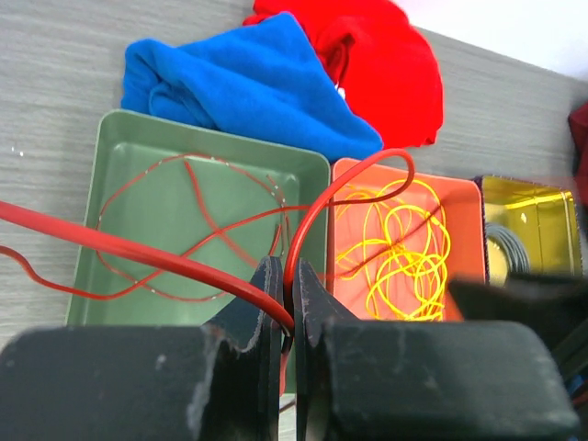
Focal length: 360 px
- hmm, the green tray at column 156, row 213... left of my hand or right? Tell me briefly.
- Confirmed: left.
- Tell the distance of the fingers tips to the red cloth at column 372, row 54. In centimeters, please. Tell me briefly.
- Around 27.7 cm, I'd say.
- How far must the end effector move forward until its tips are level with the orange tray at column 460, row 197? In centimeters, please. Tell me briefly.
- 19.6 cm along the approach axis.
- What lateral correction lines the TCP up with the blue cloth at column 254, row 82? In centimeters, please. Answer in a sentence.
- It comes to 3.0 cm left.
